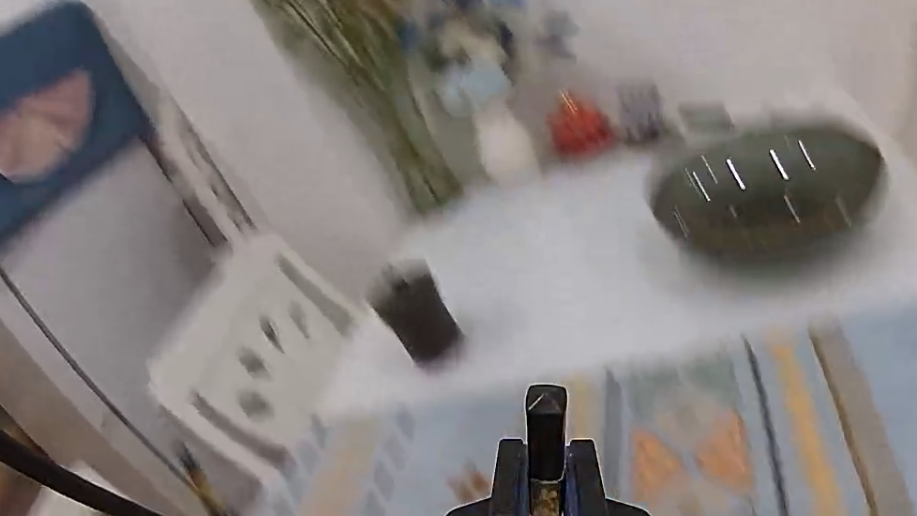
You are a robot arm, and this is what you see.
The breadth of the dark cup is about 0.06 metres.
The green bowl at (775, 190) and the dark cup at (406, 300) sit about 0.42 metres from each other.
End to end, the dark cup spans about 0.12 metres.
